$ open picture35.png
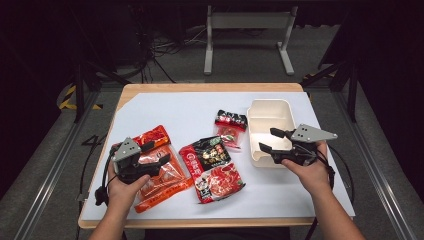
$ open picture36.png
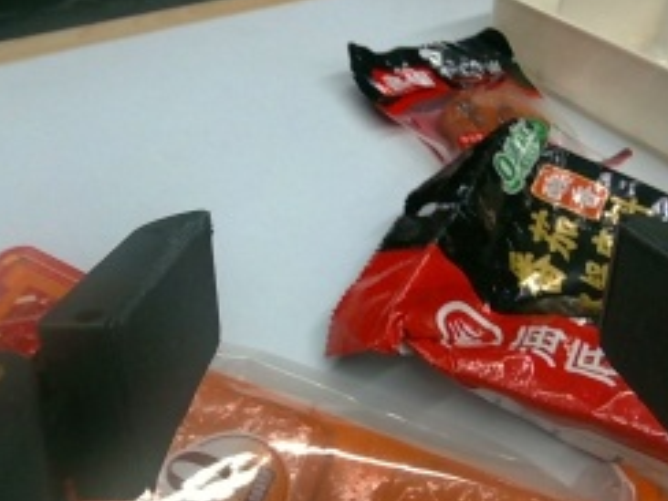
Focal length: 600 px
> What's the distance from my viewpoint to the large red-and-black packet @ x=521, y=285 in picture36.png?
0.24 m.
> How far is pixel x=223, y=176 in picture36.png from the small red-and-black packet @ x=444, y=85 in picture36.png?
0.15 m.
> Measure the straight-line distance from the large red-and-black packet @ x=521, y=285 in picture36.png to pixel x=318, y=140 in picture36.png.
0.15 m.
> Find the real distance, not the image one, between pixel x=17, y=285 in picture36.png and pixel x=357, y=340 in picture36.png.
0.13 m.
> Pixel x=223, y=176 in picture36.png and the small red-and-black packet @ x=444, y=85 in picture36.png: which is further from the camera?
The small red-and-black packet @ x=444, y=85 in picture36.png.
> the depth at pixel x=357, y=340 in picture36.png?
0.20 m.
